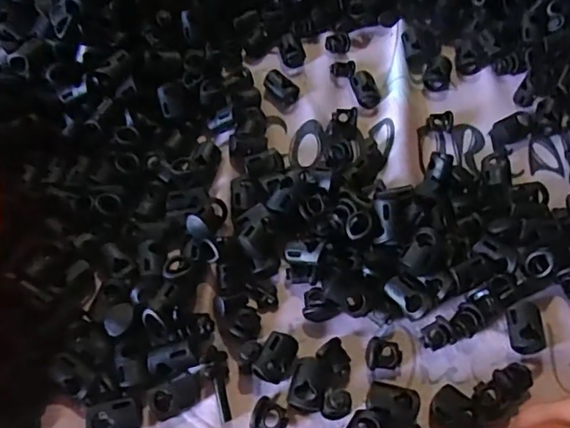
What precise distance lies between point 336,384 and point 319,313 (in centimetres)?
3.0

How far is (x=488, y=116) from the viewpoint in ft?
0.979

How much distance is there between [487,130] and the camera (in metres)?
0.292

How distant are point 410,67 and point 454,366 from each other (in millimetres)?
174

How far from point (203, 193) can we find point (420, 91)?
14.1 centimetres

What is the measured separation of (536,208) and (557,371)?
0.073 metres

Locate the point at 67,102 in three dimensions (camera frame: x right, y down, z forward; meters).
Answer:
(-0.112, -0.057, 0.273)

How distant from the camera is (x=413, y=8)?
0.332 metres

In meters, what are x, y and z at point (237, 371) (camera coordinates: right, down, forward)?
(-0.020, 0.066, 0.222)

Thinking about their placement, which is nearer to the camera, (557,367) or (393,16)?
(557,367)

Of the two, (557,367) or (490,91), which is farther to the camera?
(490,91)

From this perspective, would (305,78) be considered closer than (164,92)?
No

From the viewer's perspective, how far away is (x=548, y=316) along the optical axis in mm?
233

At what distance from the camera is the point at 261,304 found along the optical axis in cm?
23.4

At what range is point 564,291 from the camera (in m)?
0.237

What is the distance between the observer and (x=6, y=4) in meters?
0.286

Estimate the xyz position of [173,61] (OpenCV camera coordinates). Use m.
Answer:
(-0.061, -0.084, 0.292)

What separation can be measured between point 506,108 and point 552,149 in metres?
0.034

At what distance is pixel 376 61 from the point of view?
31.8cm

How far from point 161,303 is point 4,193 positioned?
108 millimetres

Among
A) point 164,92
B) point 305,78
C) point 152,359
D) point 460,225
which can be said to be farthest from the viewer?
point 305,78

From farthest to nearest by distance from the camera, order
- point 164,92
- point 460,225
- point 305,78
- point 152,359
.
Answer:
point 305,78
point 164,92
point 460,225
point 152,359

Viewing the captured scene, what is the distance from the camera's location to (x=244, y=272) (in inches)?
9.41
